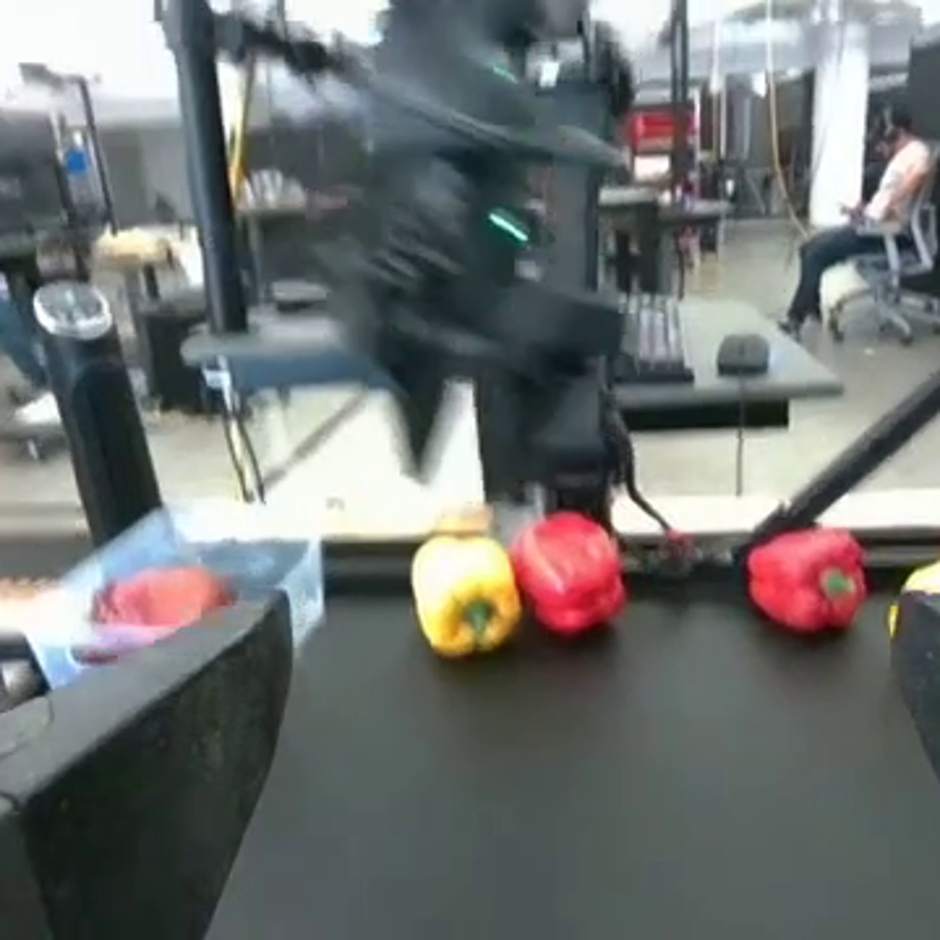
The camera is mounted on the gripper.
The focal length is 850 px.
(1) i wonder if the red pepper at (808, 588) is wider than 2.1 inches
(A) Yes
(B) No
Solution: A
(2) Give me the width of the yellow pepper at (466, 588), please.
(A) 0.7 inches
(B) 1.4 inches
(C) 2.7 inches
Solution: C
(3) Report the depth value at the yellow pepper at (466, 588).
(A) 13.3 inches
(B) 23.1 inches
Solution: B
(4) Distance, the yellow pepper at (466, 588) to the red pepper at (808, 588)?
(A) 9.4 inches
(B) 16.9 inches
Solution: A
